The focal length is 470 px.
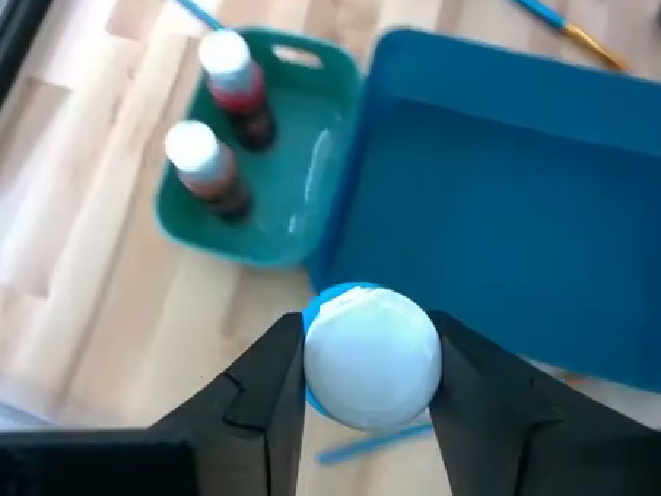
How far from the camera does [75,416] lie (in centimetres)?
32.0

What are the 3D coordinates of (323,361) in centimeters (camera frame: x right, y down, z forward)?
(-0.1, 2.1, 8.9)

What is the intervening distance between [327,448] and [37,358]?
214 millimetres

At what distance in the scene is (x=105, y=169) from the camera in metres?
0.36

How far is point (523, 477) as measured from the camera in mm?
63

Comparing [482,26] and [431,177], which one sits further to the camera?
[482,26]

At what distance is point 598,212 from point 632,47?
0.464 feet

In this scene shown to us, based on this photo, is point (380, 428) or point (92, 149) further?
point (92, 149)

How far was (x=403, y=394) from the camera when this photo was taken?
0.09m

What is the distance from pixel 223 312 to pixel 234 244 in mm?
49

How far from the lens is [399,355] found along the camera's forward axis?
3.47 inches

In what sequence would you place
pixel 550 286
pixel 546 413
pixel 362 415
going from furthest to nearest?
pixel 550 286
pixel 362 415
pixel 546 413

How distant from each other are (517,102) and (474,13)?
9.6 cm

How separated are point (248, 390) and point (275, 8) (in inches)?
15.26

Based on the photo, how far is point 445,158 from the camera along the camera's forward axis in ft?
1.16

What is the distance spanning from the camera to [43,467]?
0.114 feet

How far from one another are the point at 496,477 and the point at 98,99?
399 millimetres

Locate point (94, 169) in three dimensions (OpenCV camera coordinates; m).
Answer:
(-0.182, -0.060, 0.360)

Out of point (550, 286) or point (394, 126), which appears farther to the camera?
point (394, 126)

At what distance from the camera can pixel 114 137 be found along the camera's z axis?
1.197 ft

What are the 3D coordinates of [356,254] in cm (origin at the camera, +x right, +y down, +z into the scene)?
(1.8, 0.5, 33.7)

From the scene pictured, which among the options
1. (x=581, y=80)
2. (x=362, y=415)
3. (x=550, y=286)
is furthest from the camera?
(x=550, y=286)

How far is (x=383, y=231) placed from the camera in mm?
341
